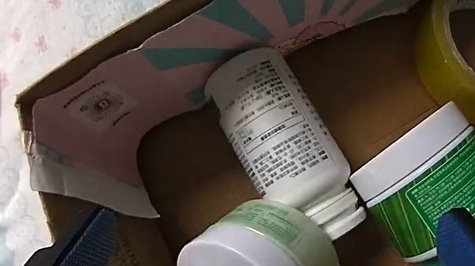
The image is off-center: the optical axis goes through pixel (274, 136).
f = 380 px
### What would the coordinates of the white pill bottle be in the camera's reference frame (x right, y down, z forward), in cm?
(0.1, 1.5, 18.6)

### Measured from the camera, what are the coordinates of the green-labelled jar along x right, y down, z forward? Please use cm.
(7.1, 3.5, 15.4)

